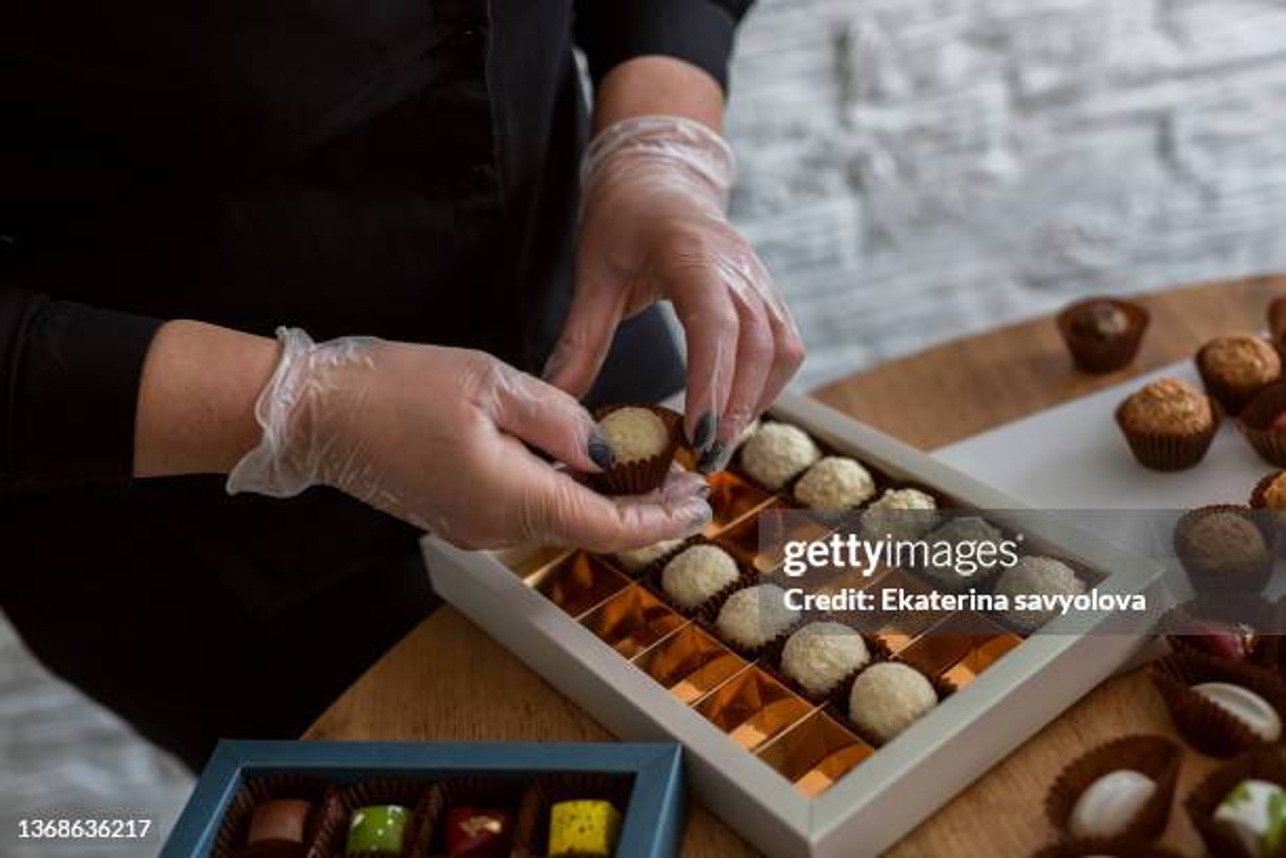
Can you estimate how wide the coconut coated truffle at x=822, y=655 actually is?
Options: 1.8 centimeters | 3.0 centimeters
3.0 centimeters
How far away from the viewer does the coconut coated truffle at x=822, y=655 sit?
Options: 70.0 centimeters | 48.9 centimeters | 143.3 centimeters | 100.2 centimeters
70.0 centimeters
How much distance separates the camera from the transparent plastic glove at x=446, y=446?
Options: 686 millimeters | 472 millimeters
686 millimeters
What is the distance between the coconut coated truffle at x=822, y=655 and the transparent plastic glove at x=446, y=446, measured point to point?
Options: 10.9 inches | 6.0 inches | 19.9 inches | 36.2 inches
6.0 inches
